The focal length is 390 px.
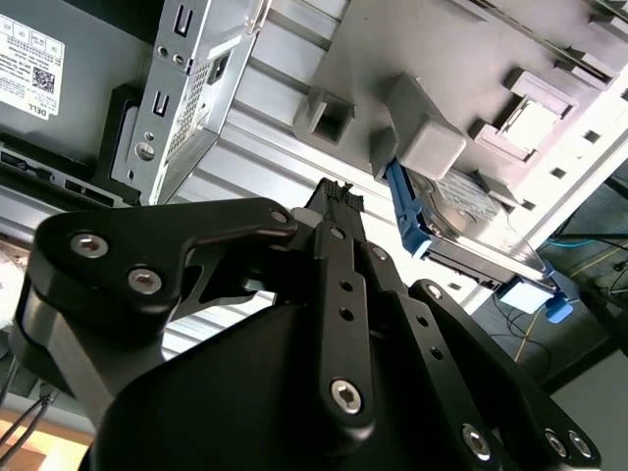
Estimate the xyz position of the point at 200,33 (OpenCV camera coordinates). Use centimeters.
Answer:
(-4.7, -8.3, 16.0)

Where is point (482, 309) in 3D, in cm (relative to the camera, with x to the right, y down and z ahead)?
(67.3, 30.1, 153.2)

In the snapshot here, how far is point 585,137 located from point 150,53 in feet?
1.188

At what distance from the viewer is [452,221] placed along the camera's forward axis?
246 mm

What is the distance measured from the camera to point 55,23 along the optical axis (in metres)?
0.175

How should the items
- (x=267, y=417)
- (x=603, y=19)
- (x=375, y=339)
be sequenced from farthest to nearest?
(x=603, y=19)
(x=375, y=339)
(x=267, y=417)

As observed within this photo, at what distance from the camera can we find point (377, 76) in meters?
0.322

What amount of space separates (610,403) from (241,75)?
191.6cm

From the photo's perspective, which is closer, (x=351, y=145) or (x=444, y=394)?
(x=444, y=394)

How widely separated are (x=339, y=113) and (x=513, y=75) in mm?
144

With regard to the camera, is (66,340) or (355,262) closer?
(66,340)

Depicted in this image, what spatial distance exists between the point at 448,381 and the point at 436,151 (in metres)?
0.158

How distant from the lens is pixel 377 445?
66 millimetres

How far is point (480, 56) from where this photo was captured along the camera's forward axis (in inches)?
12.15

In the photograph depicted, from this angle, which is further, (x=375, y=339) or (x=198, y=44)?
(x=198, y=44)

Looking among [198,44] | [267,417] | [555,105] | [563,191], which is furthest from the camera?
[563,191]

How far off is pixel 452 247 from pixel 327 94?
0.169 m

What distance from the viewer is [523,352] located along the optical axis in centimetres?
164.8

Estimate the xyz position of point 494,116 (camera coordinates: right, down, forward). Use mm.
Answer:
(156, -101, 332)

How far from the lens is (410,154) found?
21.3 centimetres

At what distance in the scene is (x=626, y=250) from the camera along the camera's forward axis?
1.340 metres

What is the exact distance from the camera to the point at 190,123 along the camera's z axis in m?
0.290

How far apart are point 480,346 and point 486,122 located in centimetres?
27.9
